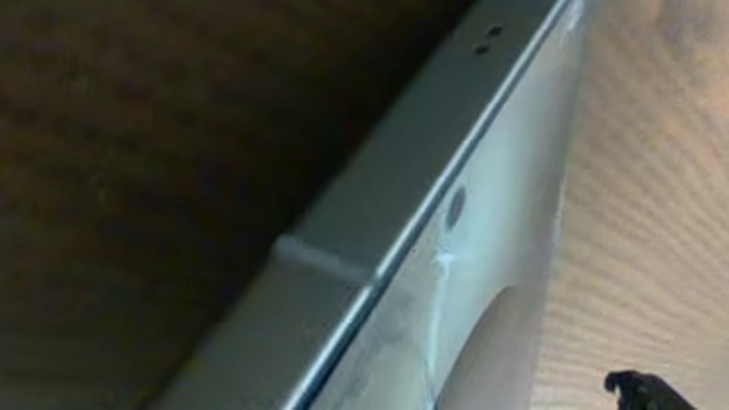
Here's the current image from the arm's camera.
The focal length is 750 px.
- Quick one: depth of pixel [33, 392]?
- It's about 8.1 cm away.
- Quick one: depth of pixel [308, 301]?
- It's about 5.9 cm away.
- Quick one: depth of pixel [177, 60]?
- It's about 6.7 cm away.
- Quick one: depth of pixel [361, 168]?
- It's about 6.7 cm away.
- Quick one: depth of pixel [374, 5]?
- It's about 7.5 cm away.
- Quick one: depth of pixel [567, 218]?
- It's about 13.0 cm away.
